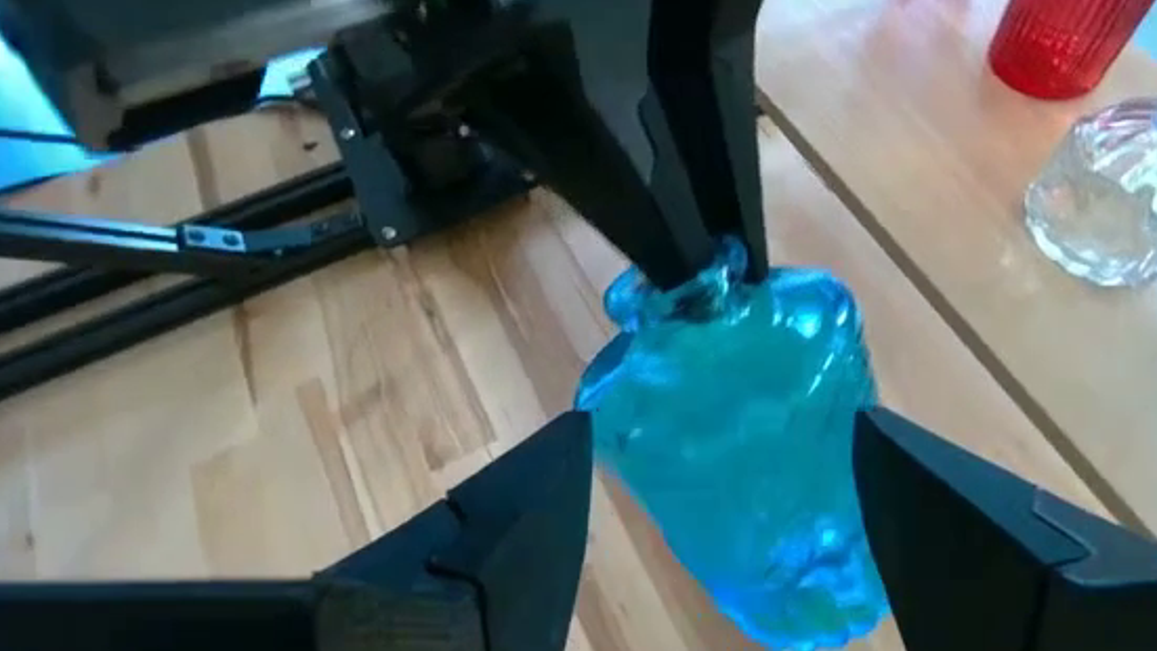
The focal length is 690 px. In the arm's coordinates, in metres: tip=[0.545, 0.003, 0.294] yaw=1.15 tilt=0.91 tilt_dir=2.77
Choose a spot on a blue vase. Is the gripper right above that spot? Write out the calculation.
Blue vase: pixel (723, 391)
Where the gripper would land: (723, 488)
Error right in the picture ~ 0.000 m
Error up in the picture ~ 0.017 m
Picture right, in the arm's axes = (cos(yaw), sin(yaw)) = (cos(1.15), sin(1.15)) = (0.408, 0.913)
Picture up, in the arm's axes = (-sin(yaw), cos(yaw)) = (-0.913, 0.408)
Move = error right * picture right + error up * picture up = 0.000 * (0.408, 0.913) + 0.017 * (-0.913, 0.408) = (-0.016, 0.007) m
Target = tip + move = (0.545, 0.003) + (-0.016, 0.007) = (0.529, 0.010) m
Distance to move = sqrt((-0.016)**2 + 0.007**2) = 0.017 m
Lined up (within 0.02 m)? 0.017 < 0.02, so yes
